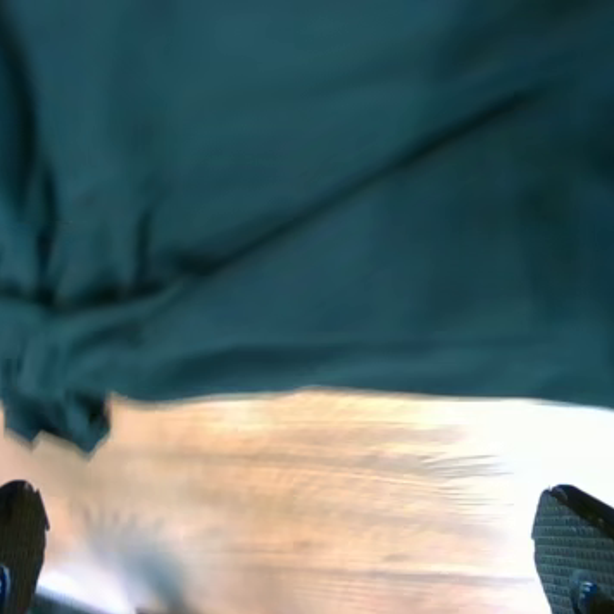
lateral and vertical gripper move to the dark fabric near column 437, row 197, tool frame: 54 mm right, 23 mm up
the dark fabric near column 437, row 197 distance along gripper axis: 132 mm
